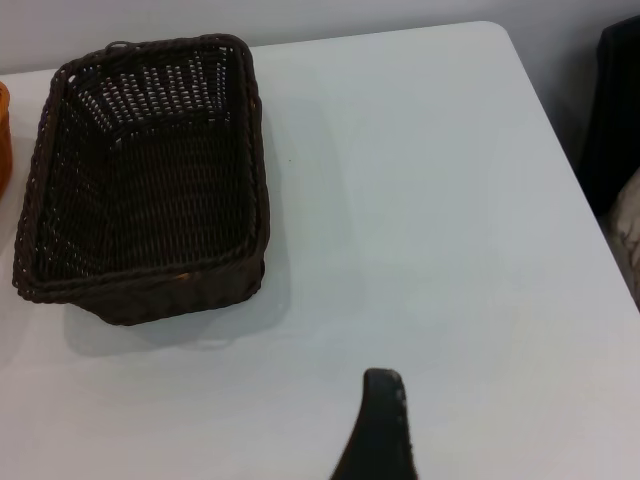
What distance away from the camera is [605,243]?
54.5 centimetres

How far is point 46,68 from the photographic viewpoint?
0.736m

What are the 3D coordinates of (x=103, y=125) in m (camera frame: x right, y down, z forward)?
(-0.215, -0.123, 0.626)

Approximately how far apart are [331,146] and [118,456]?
34.7 cm

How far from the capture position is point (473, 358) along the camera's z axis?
1.612 feet

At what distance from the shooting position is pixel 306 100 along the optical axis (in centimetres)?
66.0

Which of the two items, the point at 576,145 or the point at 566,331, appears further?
the point at 576,145

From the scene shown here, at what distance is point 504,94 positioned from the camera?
0.649 metres

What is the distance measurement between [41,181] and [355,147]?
0.294 m

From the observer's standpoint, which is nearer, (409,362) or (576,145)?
(409,362)

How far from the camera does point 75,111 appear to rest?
1.913ft

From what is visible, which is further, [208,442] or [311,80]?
[311,80]

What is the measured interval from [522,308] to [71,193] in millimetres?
400

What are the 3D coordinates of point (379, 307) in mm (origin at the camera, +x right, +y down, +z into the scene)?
(56, 53, 520)

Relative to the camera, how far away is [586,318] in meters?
0.504

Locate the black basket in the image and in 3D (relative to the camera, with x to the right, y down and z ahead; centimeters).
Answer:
(146, 174), at (-16.8, -7.1, 61.1)

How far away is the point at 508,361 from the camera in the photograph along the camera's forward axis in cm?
48.9

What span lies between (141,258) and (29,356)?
122 mm
